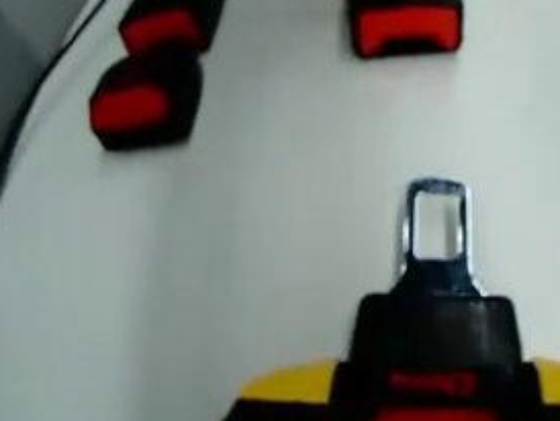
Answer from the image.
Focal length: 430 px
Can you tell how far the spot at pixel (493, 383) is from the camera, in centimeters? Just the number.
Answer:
10.0
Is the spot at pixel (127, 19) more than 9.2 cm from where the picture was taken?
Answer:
Yep.
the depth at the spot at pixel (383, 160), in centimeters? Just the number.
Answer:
16.6
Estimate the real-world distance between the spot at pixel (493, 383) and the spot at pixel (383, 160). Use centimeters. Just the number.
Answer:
9.6
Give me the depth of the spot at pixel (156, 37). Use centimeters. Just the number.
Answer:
20.8
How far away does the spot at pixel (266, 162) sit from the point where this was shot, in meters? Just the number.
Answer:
0.181
